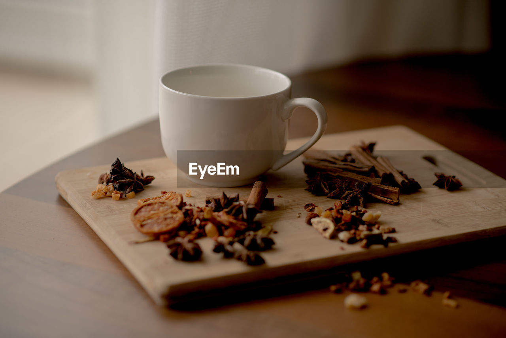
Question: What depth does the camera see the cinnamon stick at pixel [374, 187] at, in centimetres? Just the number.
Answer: 48.3

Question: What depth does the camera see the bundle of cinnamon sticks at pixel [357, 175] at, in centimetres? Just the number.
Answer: 50.0

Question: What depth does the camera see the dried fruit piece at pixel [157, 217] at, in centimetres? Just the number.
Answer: 43.5

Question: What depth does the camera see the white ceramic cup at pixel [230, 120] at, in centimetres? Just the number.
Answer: 45.8

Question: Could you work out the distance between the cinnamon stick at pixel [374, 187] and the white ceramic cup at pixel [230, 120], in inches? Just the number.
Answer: 4.3

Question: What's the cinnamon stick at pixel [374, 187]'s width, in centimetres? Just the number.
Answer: 1.2

